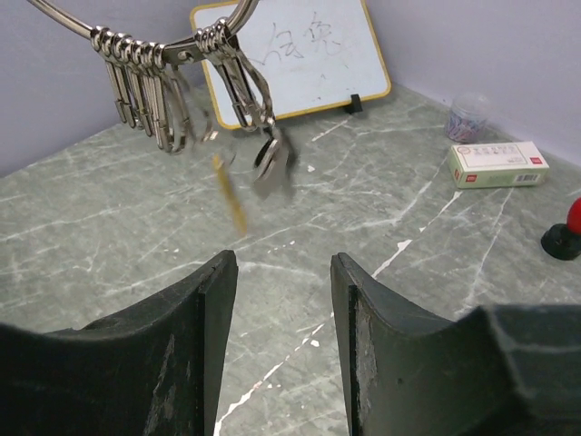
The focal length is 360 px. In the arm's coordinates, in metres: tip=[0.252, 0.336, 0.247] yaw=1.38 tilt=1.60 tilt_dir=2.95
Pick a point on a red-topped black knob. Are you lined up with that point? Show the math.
Red-topped black knob: pixel (561, 240)
Where the gripper would land if it went straight down: (307, 402)
Offset right in the image ≈ 0.294 m
Offset up in the image ≈ 0.160 m
Image right, in the arm's axes = (cos(yaw), sin(yaw)) = (cos(1.38), sin(1.38)) = (0.190, 0.982)
Image up, in the arm's axes = (-sin(yaw), cos(yaw)) = (-0.982, 0.190)
Move = offset right × image right + offset up × image up = 0.294 × (0.190, 0.982) + 0.160 × (-0.982, 0.190) = (-0.101, 0.319) m
Target = tip + move = (0.252, 0.336) + (-0.101, 0.319) = (0.151, 0.655) m
Distance to move = √((-0.101)² + 0.319²) = 0.335 m
Lined up (within 0.02 m)? 0.335 ≥ 0.02, so no
